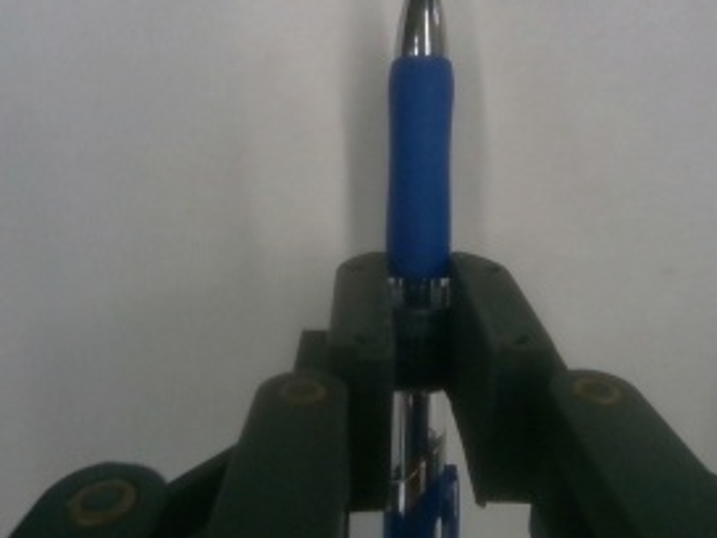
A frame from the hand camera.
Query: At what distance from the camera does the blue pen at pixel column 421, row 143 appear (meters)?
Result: 0.085 m
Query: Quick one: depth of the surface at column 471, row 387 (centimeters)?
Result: 7.7 cm
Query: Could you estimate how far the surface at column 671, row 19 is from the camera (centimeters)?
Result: 12.8 cm
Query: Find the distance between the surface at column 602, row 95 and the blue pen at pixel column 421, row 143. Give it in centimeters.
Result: 6.6 cm
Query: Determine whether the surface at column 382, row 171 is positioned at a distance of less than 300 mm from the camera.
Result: Yes
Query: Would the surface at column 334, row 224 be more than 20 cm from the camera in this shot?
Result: No
